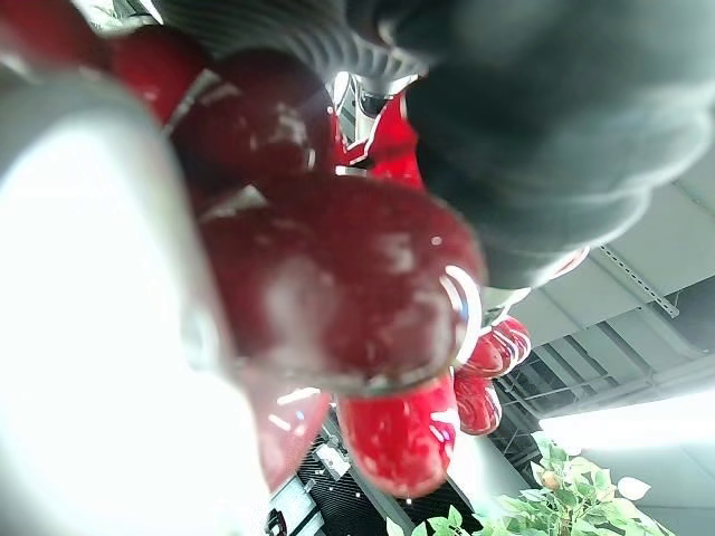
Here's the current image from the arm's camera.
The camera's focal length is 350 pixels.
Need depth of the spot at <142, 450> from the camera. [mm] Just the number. 54
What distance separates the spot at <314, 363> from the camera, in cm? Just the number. 6.8
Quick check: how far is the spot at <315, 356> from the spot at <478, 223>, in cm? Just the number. 4.6
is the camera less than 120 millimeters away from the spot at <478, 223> Yep.
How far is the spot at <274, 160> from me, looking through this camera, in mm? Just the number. 79
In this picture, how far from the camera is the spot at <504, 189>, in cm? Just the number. 6.9
